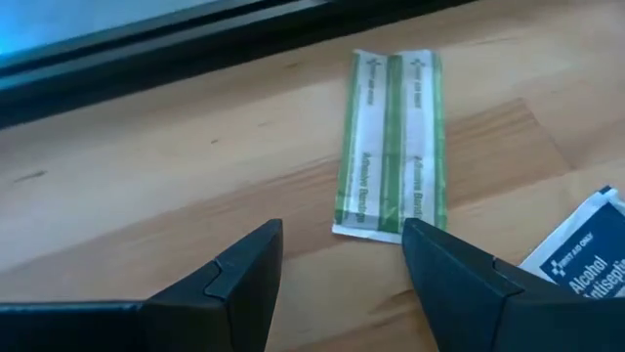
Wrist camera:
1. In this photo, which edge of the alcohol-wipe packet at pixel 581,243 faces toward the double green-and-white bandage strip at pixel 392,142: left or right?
Left.
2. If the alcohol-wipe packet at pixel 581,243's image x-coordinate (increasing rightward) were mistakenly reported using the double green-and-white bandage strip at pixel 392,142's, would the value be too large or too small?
Too small.
